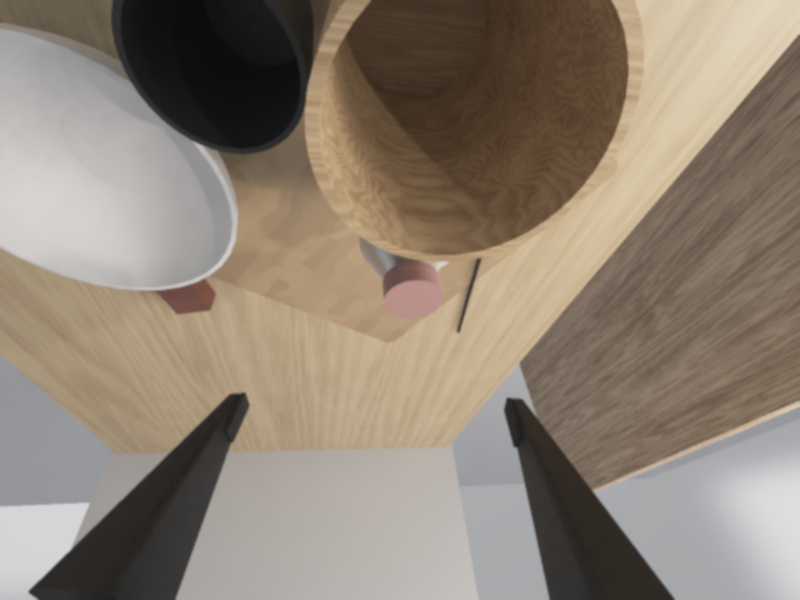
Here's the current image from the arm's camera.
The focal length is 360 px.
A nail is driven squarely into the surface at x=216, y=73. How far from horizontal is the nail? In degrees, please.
4
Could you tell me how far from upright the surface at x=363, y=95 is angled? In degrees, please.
2
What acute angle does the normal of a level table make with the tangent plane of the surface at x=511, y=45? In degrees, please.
2
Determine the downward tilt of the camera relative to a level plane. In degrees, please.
40
